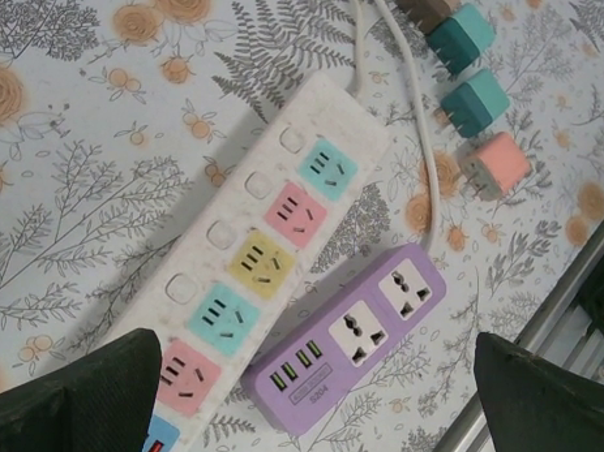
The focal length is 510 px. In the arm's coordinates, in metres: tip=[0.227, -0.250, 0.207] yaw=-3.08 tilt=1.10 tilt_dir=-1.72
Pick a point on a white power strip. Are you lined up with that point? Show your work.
White power strip: at (218, 292)
Where the gripper would land, going straight down: (210, 359)
Offset right in the image ≈ 0.003 m
Offset up in the image ≈ 0.040 m
Image right, in the arm's axes = (cos(yaw), sin(yaw)) = (cos(-3.08), sin(-3.08)) = (-0.998, -0.062)
Image up, in the arm's axes = (-sin(yaw), cos(yaw)) = (0.062, -0.998)
Move = offset right * image right + offset up * image up = 0.003 * (-0.998, -0.062) + 0.040 * (0.062, -0.998) = (-0.001, -0.040) m
Goal = tip + move = (0.227, -0.250) + (-0.001, -0.040) = (0.226, -0.290) m
Length of the move = sqrt((-0.001)^2 + (-0.040)^2) = 0.040 m
Lined up (within 0.02 m)? 0.040 >= 0.02, so no
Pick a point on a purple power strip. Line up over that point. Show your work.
Purple power strip: at (311, 370)
Where the gripper would land, going straight down: (210, 359)
Offset right in the image ≈ 0.066 m
Offset up in the image ≈ -0.006 m
Image right, in the arm's axes = (cos(yaw), sin(yaw)) = (cos(-3.08), sin(-3.08)) = (-0.998, -0.062)
Image up, in the arm's axes = (-sin(yaw), cos(yaw)) = (0.062, -0.998)
Move = offset right * image right + offset up * image up = 0.066 * (-0.998, -0.062) + (-0.006) * (0.062, -0.998) = (-0.066, 0.002) m
Goal = tip + move = (0.227, -0.250) + (-0.066, 0.002) = (0.161, -0.248) m
Length of the move = sqrt((-0.066)^2 + 0.002^2) = 0.066 m
Already lined up (within 0.02 m)? 0.066 >= 0.02, so no
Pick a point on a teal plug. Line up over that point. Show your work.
Teal plug: at (465, 34)
Where the gripper would land, going straight down: (210, 359)
Offset right in the image ≈ 0.200 m
Offset up in the image ≈ 0.270 m
Image right, in the arm's axes = (cos(yaw), sin(yaw)) = (cos(-3.08), sin(-3.08)) = (-0.998, -0.062)
Image up, in the arm's axes = (-sin(yaw), cos(yaw)) = (0.062, -0.998)
Move = offset right * image right + offset up * image up = 0.200 * (-0.998, -0.062) + 0.270 * (0.062, -0.998) = (-0.183, -0.282) m
Goal = tip + move = (0.227, -0.250) + (-0.183, -0.282) = (0.044, -0.532) m
Length of the move = sqrt((-0.183)^2 + (-0.282)^2) = 0.336 m
Already lined up (within 0.02 m)? 0.336 >= 0.02, so no
